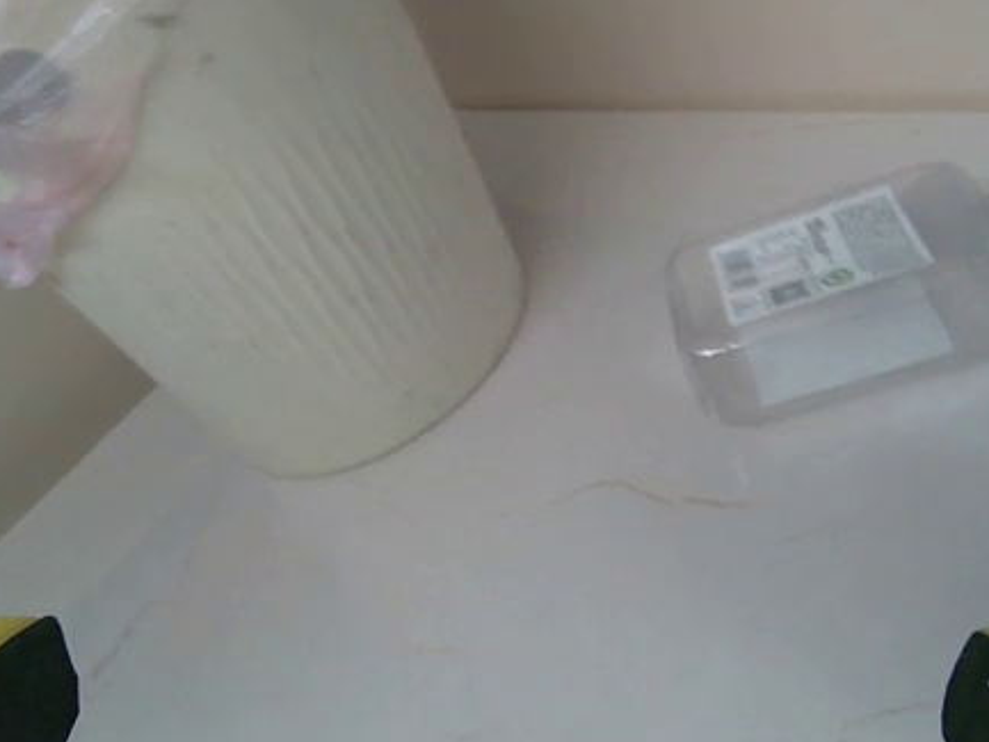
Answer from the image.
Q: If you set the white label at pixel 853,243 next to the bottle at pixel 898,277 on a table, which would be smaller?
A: the white label
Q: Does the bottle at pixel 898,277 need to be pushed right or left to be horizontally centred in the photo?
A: left
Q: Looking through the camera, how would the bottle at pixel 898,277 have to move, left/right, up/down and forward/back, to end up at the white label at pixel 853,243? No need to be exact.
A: 0.01 m to the left / 0.02 m up / 0.03 m forward
